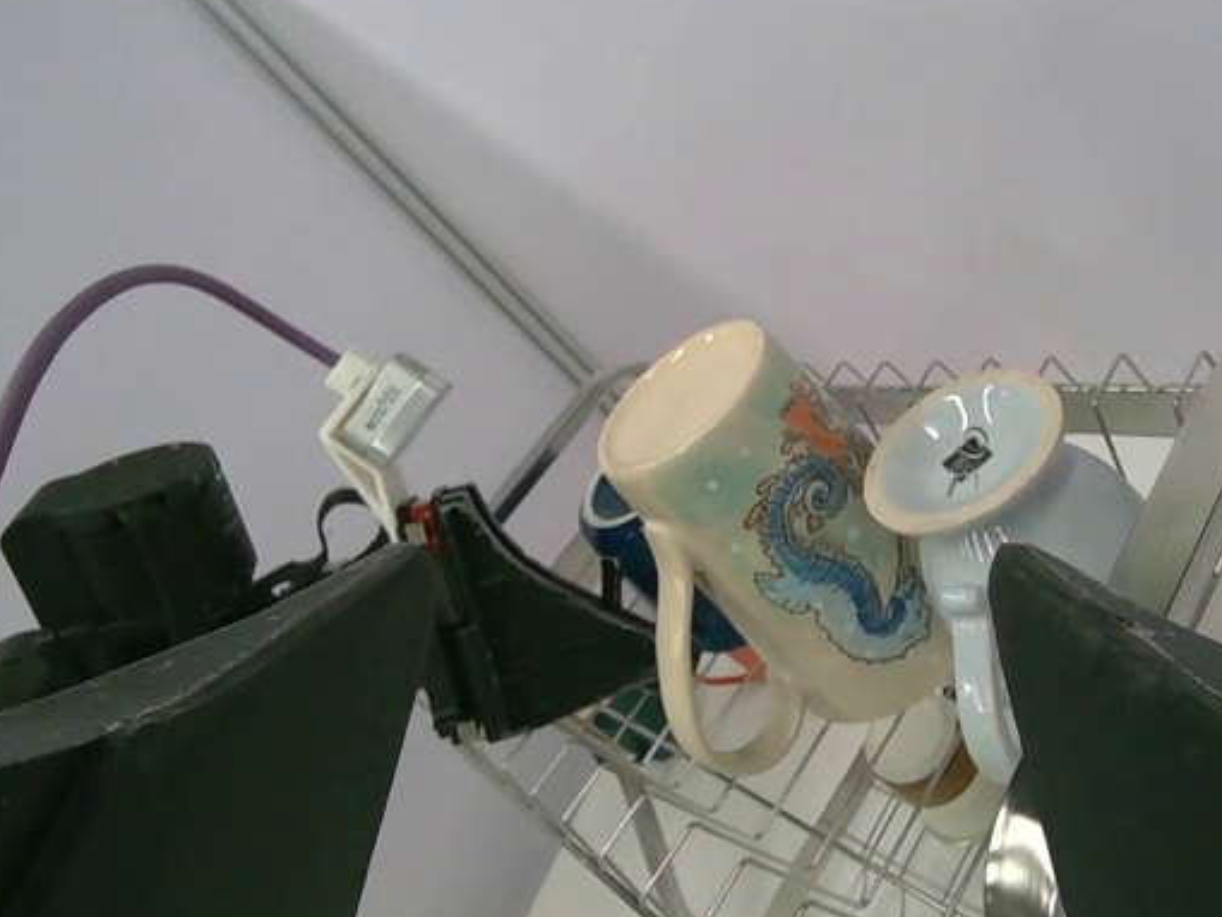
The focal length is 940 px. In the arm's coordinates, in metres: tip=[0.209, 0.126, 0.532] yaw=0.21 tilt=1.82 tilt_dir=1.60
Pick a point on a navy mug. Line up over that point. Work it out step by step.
Navy mug: pixel (613, 529)
Where the gripper would land: (1036, 908)
Gap right in the picture: about -0.126 m
Gap up in the picture: about 0.203 m
Picture right, in the arm's axes = (cos(yaw), sin(yaw)) = (cos(0.21), sin(0.21)) = (0.978, 0.208)
Picture up, in the arm's axes = (-sin(yaw), cos(yaw)) = (-0.208, 0.978)
Move = gap right * picture right + gap up * picture up = -0.126 * (0.978, 0.208) + 0.203 * (-0.208, 0.978) = (-0.165, 0.172) m
New position = tip + move = (0.209, 0.126) + (-0.165, 0.172) = (0.044, 0.298) m
Length of the move = sqrt((-0.165)^2 + 0.172^2) = 0.238 m
Already lined up (within 0.02 m)? 0.238 >= 0.02, so no
